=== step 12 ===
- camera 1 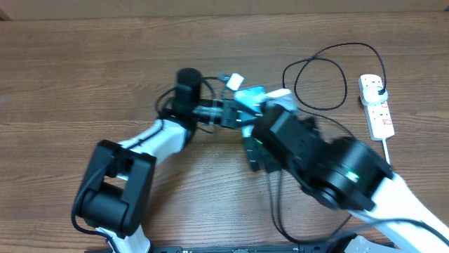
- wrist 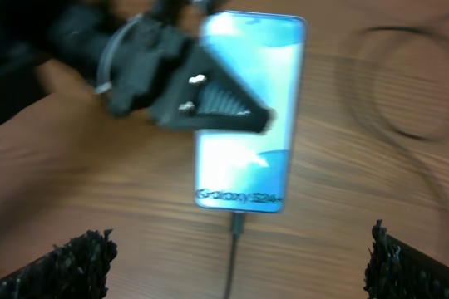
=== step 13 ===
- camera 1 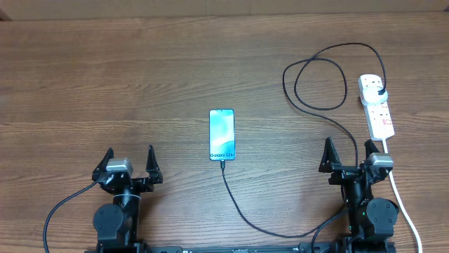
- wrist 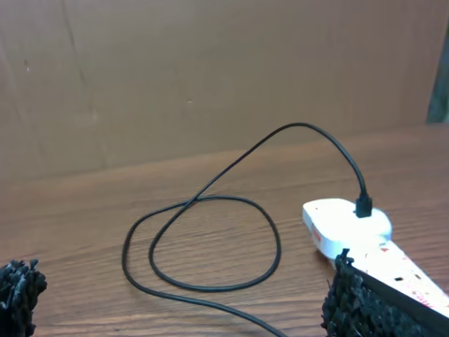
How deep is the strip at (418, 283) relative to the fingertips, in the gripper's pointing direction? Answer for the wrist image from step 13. 12.5 centimetres
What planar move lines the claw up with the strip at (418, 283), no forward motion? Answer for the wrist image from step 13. 20.1 centimetres right and 12.8 centimetres down
